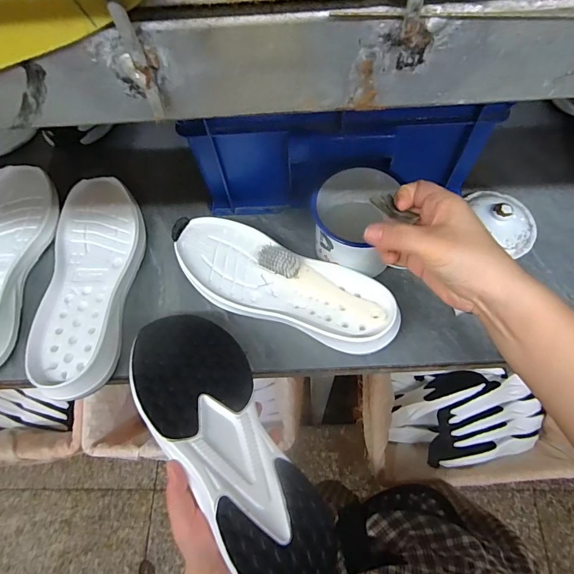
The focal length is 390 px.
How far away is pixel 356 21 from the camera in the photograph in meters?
0.10

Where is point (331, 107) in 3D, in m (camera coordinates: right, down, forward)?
(0.013, -0.053, 0.120)

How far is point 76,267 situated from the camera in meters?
0.51

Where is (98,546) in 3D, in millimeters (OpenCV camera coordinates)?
(-618, 854, 1248)

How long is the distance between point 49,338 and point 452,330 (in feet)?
1.54

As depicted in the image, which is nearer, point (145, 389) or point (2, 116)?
point (2, 116)

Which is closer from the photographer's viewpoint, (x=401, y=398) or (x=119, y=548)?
(x=401, y=398)

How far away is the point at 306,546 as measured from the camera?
0.30 meters

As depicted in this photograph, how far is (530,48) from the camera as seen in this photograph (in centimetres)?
10.5

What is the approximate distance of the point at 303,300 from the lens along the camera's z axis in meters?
0.46

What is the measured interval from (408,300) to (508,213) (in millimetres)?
154

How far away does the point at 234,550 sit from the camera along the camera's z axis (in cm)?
29.3

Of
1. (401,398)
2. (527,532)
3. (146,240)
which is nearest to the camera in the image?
(146,240)

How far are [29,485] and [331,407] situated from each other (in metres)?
1.09

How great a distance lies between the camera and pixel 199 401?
0.36 meters

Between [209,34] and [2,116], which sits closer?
[209,34]

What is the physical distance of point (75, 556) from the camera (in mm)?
1248

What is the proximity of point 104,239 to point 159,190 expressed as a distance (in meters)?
0.14

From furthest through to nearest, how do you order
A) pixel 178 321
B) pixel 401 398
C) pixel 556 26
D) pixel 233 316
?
1. pixel 401 398
2. pixel 233 316
3. pixel 178 321
4. pixel 556 26

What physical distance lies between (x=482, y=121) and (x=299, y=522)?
418 millimetres

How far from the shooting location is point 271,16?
0.10m

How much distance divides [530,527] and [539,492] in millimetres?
111

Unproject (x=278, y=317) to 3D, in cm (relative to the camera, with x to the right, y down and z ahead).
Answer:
(-0.9, 3.8, 45.3)
